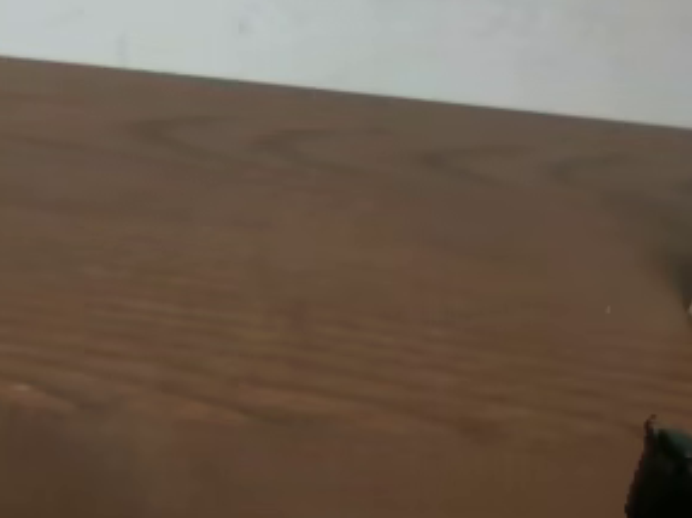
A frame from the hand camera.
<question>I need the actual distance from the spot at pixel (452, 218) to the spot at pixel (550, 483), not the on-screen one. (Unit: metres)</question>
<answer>It comes to 0.197 m.</answer>
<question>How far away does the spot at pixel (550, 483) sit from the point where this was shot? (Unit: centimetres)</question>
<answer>That's 33.5 cm.</answer>
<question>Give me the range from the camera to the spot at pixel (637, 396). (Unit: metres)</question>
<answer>Close to 0.391 m.</answer>
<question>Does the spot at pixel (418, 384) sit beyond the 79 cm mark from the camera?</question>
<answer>no</answer>
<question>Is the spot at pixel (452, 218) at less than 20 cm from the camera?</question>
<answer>no</answer>
